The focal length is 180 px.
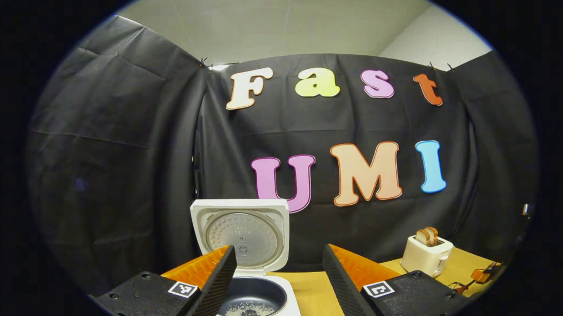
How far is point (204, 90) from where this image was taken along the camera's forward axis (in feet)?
3.004

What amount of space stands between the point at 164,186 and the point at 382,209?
3.030ft

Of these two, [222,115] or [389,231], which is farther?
[222,115]

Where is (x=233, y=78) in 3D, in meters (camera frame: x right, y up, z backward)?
(-0.294, 0.570, -0.950)

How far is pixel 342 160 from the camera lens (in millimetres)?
675

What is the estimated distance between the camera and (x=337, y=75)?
0.787m

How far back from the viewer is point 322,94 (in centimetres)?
77.3

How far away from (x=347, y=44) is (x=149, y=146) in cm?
156.6

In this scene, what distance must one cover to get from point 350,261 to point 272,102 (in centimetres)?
84.9

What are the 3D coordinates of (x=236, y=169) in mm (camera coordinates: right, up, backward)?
(-217, -61, -812)

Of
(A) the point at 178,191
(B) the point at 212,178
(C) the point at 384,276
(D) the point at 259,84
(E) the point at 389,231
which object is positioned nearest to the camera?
(C) the point at 384,276

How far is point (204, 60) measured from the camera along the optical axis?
0.921m

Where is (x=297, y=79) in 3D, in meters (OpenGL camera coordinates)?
(0.083, 0.475, -0.831)

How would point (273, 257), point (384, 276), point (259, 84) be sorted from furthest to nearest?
point (259, 84), point (273, 257), point (384, 276)

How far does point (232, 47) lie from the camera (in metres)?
1.232

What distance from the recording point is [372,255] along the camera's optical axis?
562 millimetres

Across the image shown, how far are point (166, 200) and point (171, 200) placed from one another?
0.087 ft

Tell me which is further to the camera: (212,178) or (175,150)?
(212,178)

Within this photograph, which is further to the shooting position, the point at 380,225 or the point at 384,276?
the point at 380,225

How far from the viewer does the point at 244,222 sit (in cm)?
35.9

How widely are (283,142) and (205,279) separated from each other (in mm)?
716

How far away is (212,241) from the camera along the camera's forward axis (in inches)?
14.13

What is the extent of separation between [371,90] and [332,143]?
393mm
